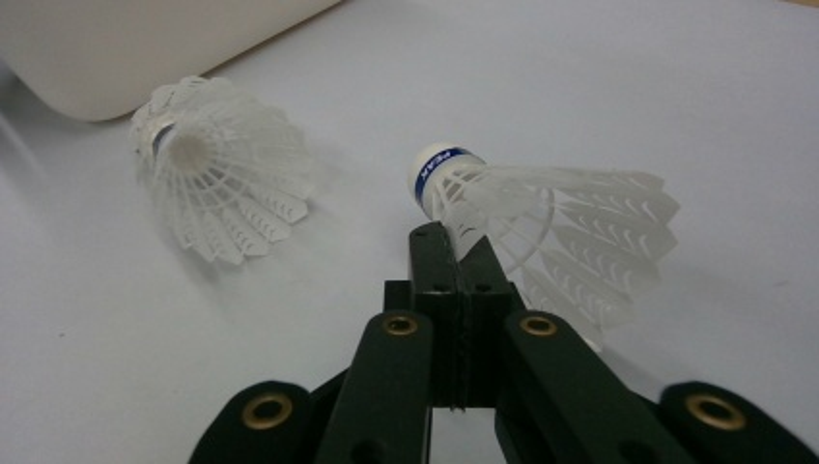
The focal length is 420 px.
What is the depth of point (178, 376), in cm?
14.7
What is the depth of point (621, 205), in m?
0.116
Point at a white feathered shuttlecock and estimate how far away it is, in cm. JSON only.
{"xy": [572, 223], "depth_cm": 12.6}
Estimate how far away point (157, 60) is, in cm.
24.3
